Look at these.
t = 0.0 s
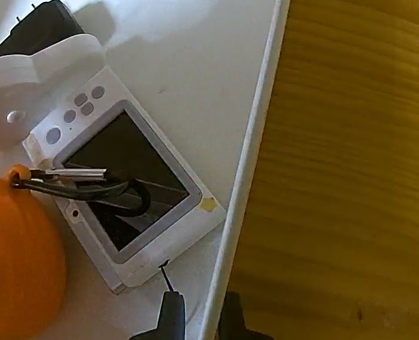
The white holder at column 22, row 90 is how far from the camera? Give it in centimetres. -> approx. 15.5 centimeters
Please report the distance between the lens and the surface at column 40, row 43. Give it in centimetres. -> approx. 17.8 centimeters
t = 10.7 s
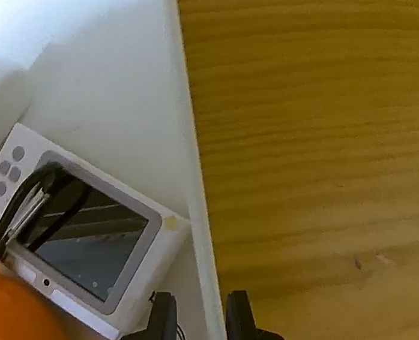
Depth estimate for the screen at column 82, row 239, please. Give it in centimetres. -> approx. 13.6 centimeters
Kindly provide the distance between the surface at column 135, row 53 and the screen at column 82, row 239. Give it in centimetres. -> approx. 9.5 centimeters
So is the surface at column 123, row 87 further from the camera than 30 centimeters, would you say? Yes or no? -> no
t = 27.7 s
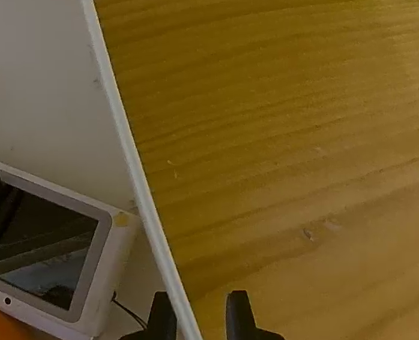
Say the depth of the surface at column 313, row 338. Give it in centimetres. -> approx. 16.0 centimeters
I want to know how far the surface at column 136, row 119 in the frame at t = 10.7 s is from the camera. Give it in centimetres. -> approx. 17.0 centimeters
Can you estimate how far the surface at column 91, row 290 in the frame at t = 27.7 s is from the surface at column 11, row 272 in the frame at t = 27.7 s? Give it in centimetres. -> approx. 3.4 centimeters
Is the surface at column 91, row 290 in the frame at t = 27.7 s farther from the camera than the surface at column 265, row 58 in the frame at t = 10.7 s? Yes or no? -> no
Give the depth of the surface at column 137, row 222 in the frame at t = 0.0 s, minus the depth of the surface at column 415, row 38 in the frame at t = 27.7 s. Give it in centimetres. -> -5.2 centimeters
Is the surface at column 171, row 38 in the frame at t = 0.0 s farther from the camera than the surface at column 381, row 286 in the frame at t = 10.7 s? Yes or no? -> yes
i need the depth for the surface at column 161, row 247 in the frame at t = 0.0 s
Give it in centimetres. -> approx. 14.1 centimeters
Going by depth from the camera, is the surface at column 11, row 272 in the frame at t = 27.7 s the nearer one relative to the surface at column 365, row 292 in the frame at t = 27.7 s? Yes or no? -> yes
